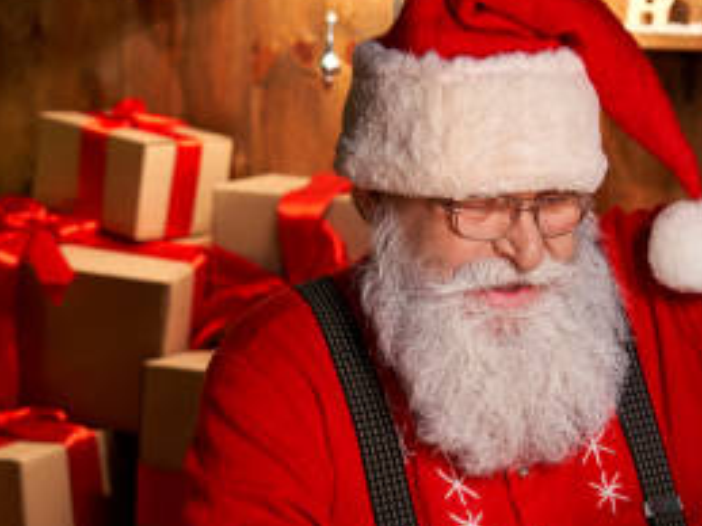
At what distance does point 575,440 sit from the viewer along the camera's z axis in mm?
2225

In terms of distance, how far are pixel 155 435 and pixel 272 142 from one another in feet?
2.30

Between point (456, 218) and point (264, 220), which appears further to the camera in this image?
point (264, 220)

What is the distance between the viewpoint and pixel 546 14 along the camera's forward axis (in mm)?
2206

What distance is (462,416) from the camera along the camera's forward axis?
215 cm

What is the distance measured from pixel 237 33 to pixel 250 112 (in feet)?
0.51

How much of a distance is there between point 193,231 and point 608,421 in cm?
187

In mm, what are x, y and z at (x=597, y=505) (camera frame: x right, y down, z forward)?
(261, 256, 2217)

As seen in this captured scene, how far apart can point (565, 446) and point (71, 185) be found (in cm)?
198

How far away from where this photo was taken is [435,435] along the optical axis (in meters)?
2.17

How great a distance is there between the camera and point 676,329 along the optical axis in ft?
7.71

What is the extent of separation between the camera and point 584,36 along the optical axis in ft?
7.28

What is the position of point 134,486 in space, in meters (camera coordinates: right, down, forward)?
(-0.40, 0.42, 3.88)

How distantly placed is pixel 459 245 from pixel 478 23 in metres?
0.23

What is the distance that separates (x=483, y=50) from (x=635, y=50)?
174 millimetres

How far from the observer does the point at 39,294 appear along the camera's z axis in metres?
3.88

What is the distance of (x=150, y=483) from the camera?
372 centimetres

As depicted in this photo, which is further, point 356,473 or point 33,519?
point 33,519

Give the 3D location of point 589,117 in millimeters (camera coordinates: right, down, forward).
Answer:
(253, -154, 2234)

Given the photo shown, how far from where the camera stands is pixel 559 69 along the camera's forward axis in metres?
2.21

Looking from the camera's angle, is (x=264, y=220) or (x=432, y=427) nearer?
(x=432, y=427)
